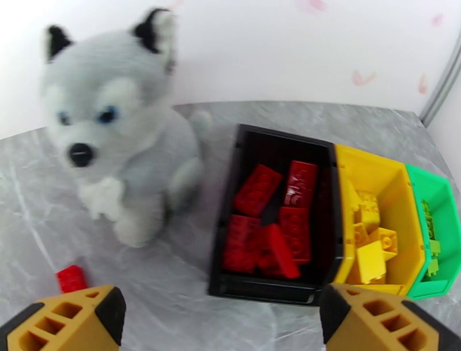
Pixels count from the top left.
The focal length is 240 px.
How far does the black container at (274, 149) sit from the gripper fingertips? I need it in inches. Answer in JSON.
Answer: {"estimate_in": 8.5}
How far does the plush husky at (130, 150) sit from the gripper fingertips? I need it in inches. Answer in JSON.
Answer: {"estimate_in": 4.8}
